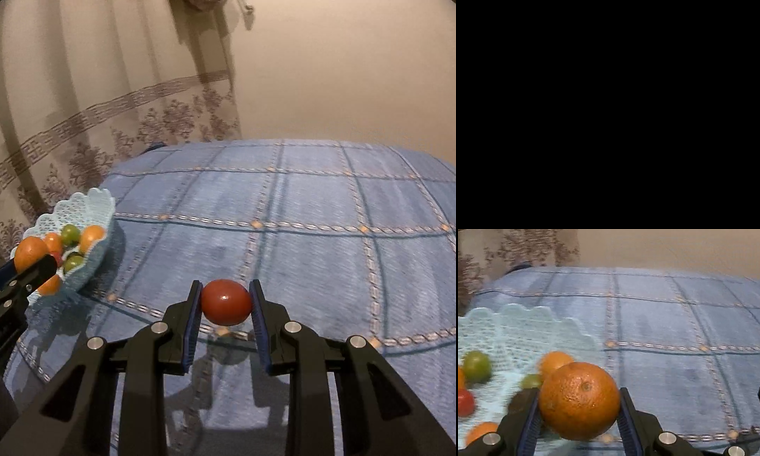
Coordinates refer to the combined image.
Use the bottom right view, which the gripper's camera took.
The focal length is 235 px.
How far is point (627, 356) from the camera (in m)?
0.274
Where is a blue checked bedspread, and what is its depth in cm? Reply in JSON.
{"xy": [694, 330], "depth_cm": 31.2}
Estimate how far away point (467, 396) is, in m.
0.199
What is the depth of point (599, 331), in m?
0.312
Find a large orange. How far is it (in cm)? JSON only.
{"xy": [579, 400], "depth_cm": 9.8}
